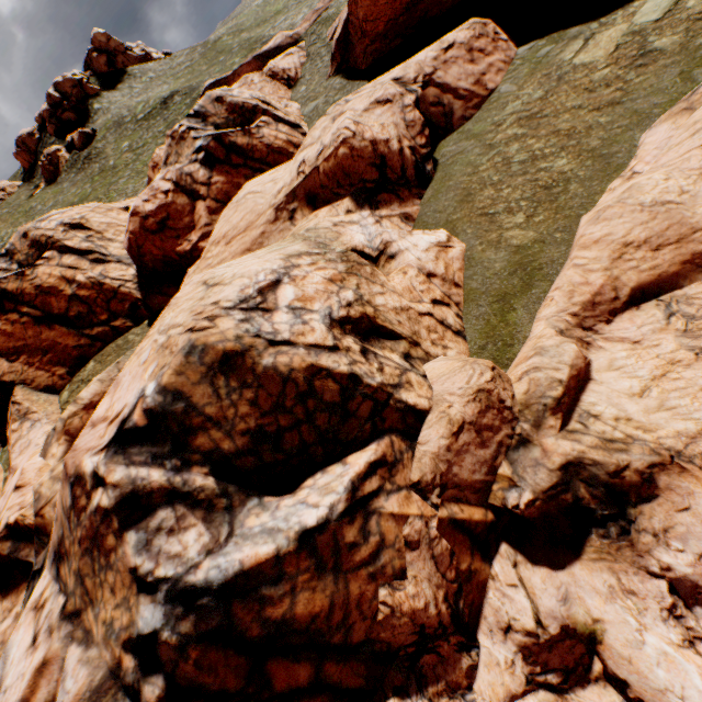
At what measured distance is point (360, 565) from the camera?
6.59 metres

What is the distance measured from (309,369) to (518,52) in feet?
73.3

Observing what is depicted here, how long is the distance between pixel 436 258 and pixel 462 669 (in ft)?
38.2

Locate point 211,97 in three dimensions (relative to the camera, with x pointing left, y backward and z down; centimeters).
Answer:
(994, -2494, -1804)

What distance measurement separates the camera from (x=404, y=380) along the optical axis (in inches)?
330

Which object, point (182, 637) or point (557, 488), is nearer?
point (182, 637)

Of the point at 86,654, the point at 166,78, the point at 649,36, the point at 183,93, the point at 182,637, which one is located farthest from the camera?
the point at 166,78

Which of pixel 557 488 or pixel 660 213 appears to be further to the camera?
pixel 660 213

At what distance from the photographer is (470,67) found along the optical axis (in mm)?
18531

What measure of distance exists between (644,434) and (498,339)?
4.90 m

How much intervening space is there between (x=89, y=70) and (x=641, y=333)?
90.8 meters

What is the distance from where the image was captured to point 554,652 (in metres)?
6.64

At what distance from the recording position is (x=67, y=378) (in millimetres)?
23312

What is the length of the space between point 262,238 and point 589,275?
14.4 meters

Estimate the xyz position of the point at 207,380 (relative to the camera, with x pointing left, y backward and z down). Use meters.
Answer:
(3.08, -7.56, 0.63)

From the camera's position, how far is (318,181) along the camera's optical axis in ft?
54.5

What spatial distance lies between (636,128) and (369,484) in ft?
52.1

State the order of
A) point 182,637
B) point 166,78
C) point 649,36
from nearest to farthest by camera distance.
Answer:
1. point 182,637
2. point 649,36
3. point 166,78

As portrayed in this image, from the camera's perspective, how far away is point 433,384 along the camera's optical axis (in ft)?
28.5

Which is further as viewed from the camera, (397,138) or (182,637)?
(397,138)

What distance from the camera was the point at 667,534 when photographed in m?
6.42

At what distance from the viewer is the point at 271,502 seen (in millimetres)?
7426

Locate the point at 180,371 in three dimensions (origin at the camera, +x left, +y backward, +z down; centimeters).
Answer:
(364, -750, 43)
